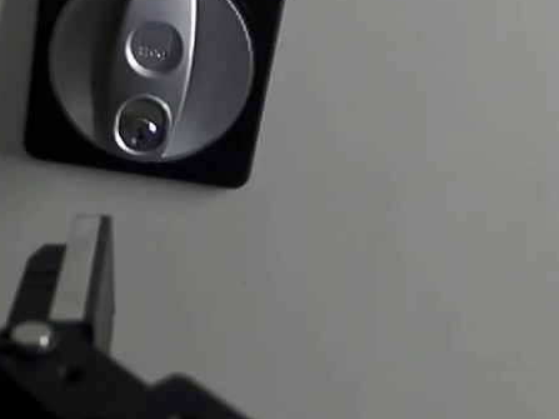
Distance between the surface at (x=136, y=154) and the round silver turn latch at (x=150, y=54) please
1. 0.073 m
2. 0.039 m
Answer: 2
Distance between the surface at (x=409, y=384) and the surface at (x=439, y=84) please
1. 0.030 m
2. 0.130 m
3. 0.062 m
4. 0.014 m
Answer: 2
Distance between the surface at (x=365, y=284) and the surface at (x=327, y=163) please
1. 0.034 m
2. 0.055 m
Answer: 2
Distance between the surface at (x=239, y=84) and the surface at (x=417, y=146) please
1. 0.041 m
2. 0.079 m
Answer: 2
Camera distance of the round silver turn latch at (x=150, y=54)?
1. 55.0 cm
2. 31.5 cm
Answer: 2
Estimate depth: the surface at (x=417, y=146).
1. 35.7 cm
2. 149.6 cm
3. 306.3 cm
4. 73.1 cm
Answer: 1
